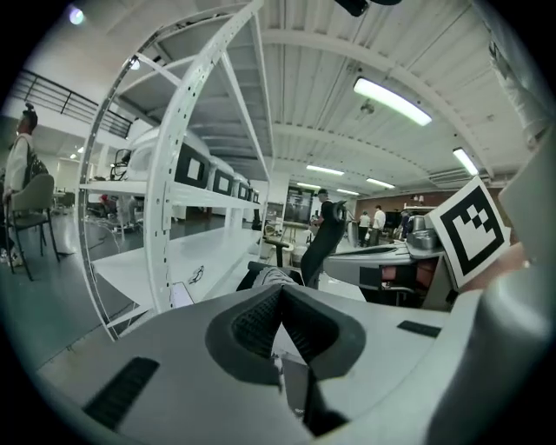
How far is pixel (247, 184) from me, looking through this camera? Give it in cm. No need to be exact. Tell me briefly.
The z-distance from the camera to pixel (247, 184) is 122 cm.
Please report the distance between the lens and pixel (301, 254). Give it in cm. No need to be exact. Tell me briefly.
From where the picture was taken, pixel (301, 254) is about 225 cm away.
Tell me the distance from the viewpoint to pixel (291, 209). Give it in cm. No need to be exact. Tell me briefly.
The range from the camera to pixel (291, 209) is 511 cm.
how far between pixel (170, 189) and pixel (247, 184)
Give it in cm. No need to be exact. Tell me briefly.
The distance of pixel (170, 189) from pixel (247, 184) is about 106 cm.
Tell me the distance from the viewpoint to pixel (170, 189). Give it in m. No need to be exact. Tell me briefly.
Along the camera's viewing axis, pixel (170, 189) is 0.21 m out.
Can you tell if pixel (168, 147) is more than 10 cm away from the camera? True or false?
True
